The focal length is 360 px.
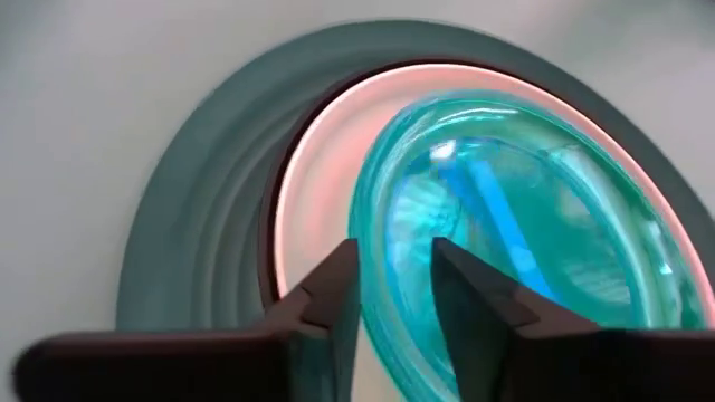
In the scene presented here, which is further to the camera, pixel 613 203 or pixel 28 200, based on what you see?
pixel 613 203

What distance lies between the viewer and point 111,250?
0.138 meters

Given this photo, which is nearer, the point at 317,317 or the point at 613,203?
the point at 317,317

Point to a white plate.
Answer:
[318, 179]

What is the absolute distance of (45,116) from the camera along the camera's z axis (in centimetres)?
15.5

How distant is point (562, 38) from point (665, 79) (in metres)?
0.089

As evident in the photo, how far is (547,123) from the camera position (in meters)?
0.170

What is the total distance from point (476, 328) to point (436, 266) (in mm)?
24

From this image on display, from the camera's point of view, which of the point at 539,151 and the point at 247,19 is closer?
the point at 539,151

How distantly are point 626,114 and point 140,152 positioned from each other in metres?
0.302

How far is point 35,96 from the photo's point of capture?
157 millimetres

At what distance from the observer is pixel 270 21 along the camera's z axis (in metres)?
0.211

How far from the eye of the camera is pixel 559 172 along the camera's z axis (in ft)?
0.553

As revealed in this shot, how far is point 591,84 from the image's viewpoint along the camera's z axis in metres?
0.259

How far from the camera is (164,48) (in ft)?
0.607

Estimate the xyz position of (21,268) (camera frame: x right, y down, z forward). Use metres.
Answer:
(-0.119, 0.025, 0.128)

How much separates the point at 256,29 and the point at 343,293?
18.5 cm

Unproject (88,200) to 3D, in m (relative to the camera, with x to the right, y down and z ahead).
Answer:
(-0.107, 0.000, 0.144)
